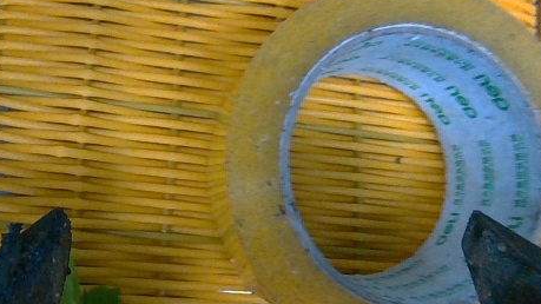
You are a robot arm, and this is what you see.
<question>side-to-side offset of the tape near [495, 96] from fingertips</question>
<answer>right 7.6 centimeters</answer>
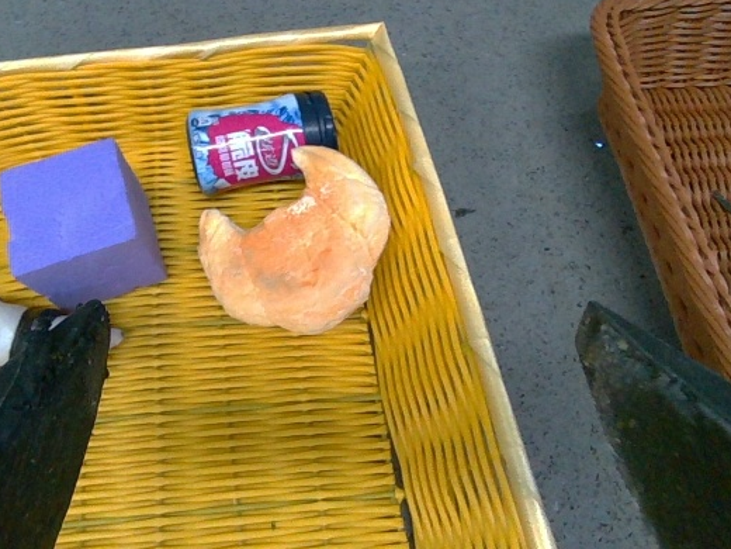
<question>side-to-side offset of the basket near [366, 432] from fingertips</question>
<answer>right 2.9 centimeters</answer>
